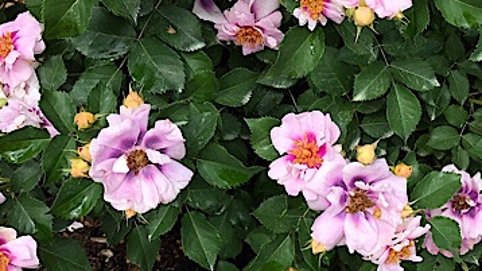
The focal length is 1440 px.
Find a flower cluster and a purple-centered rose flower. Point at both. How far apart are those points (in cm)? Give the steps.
Flower cluster: at (384, 201), depth ≈ 108.1 cm
Purple-centered rose flower: at (139, 161), depth ≈ 107.6 cm
Offset across the image ≈ 18.6 cm
Depth offset = 108.1 - 107.6 = 0.5 cm
Distance = √(offset across the image² + depth offset²) = √(18.6² + 0.5²) = 18.6 cm
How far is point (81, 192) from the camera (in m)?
1.123
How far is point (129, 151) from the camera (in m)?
1.073
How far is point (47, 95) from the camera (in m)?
1.138
